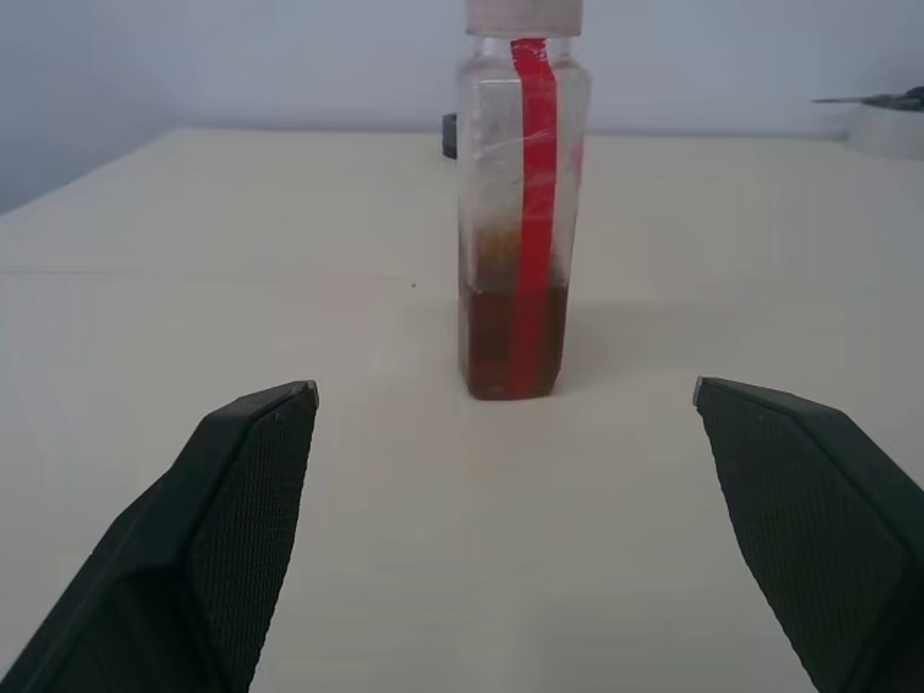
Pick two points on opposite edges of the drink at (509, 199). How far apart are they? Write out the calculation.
Physical span ≈ 4.3 cm
Endpoints: (458, 198), (577, 202)
Span in the image = √((577 - 458)² + (202 - 198)²) = 119 px
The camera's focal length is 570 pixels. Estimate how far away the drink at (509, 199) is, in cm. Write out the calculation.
Depth = focal length × physical span / span in the image = 570 × 4.3 / 119 = 20.6 cm
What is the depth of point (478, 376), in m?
0.24
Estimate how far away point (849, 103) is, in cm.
60.1
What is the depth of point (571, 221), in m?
0.21
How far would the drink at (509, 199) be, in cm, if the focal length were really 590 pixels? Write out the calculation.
Depth = focal length × physical span / span in the image = 590 × 4.3 / 119 = 21.3 cm
